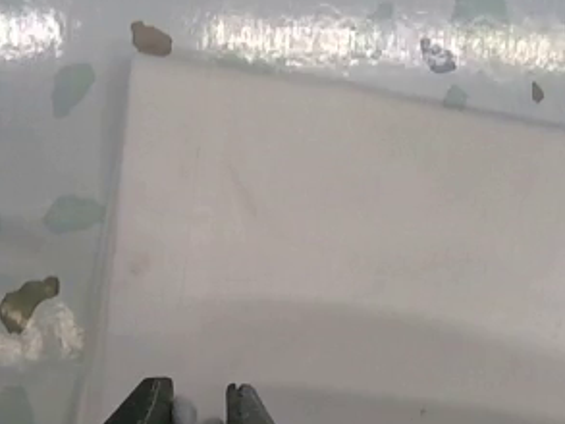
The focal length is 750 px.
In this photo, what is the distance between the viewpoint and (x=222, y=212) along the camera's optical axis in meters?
0.198

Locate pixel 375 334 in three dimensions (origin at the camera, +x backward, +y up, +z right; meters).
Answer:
(-0.209, -0.034, 0.025)

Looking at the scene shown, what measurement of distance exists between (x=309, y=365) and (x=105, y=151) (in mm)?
80

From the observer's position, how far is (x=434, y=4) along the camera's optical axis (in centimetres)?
19.7

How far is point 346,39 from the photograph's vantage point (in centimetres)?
19.6

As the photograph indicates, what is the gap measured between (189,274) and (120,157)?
36 millimetres

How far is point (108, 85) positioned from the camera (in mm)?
190

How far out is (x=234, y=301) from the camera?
20.2cm

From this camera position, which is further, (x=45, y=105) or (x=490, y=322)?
(x=490, y=322)

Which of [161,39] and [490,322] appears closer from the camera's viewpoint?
[161,39]

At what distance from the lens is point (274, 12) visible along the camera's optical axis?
192 millimetres

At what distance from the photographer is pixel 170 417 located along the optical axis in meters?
0.144

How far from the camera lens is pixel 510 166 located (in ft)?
0.675

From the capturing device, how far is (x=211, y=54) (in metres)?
0.192

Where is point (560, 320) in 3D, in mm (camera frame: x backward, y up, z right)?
(-214, -31, 78)

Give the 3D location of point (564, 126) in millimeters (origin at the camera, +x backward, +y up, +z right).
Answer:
(-206, 22, 75)

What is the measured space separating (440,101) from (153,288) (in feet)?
0.295

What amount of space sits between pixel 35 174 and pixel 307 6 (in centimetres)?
8.1

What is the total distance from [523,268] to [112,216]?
4.44 inches

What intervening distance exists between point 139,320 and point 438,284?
0.082 meters
